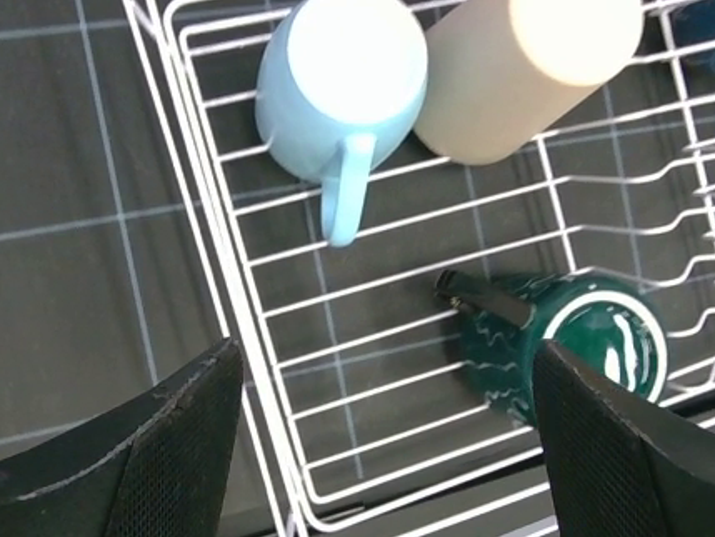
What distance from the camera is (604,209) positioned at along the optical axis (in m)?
0.43

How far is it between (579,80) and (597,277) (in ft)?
0.34

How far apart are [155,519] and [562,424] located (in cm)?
7.2

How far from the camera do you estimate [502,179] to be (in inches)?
16.35

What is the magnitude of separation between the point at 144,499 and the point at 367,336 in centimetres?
30.9

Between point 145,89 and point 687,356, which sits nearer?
point 145,89

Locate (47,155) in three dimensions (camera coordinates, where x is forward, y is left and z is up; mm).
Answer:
(370, 170, 62)

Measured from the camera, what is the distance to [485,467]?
1.330 ft

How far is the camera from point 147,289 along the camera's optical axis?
14.83 inches

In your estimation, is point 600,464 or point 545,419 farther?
point 545,419

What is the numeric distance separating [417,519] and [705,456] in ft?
1.12

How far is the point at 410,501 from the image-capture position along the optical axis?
396 millimetres

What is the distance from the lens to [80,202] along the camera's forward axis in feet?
1.22

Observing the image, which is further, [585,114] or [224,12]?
[585,114]

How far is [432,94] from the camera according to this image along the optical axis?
33.7 cm

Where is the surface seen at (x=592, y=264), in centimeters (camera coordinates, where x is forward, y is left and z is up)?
(42.4, -15.6, 0.3)

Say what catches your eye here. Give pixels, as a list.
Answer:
- rack (237, 286)
- teal-green mug (584, 349)

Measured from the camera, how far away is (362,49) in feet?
0.88
